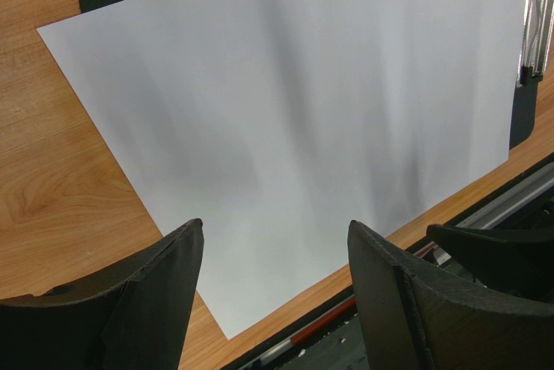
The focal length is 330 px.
What side-to-side motion aligns the claw with the paper @ (295, 116)? No need to be exact.
0.01 m right
How far must the end effector move forward until its tips are level with the paper @ (295, 116)?
a. 0.08 m
b. 0.14 m
c. 0.43 m
d. 0.24 m
a
